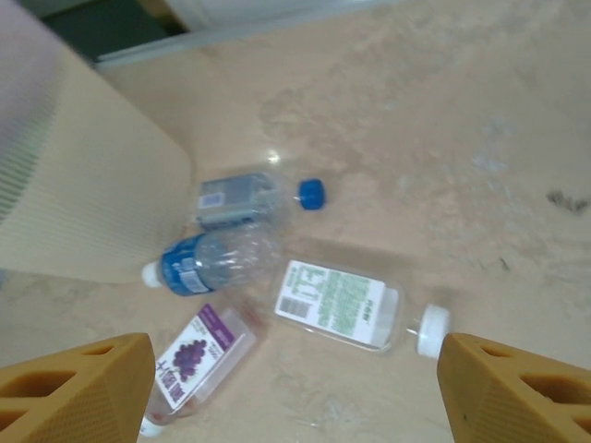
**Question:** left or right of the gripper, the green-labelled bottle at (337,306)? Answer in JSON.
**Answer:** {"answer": "right"}

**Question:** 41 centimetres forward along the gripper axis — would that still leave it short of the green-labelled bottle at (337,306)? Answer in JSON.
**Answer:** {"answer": false}

